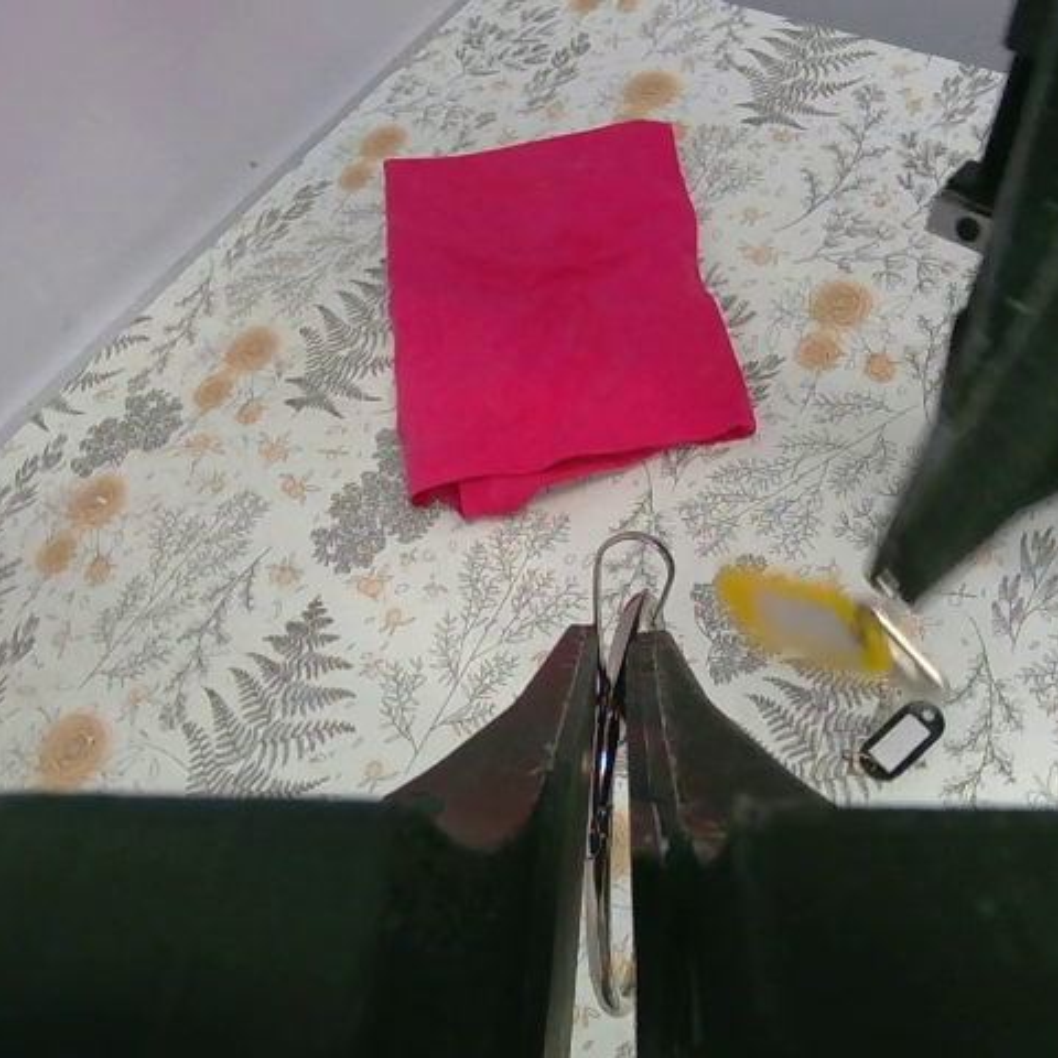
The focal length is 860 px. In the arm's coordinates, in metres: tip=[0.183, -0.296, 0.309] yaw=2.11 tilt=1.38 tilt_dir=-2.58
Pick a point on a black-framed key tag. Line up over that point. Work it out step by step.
Black-framed key tag: at (895, 748)
Going straight down, the gripper lands at: (704, 878)
Gap right in the picture ≈ 0.096 m
Gap up in the picture ≈ 0.057 m
Picture right, in the arm's axes = (cos(yaw), sin(yaw)) = (cos(2.11), sin(2.11)) = (-0.513, 0.858)
Picture up, in the arm's axes = (-sin(yaw), cos(yaw)) = (-0.858, -0.513)
Move = gap right × picture right + gap up × picture up = 0.096 × (-0.513, 0.858) + 0.057 × (-0.858, -0.513) = (-0.098, 0.053) m
Target = tip + move = (0.183, -0.296) + (-0.098, 0.053) = (0.085, -0.243) m
Distance to move = √((-0.098)² + 0.053²) = 0.111 m
Lined up to begin with (within 0.02 m)? 0.111 ≥ 0.02, so no
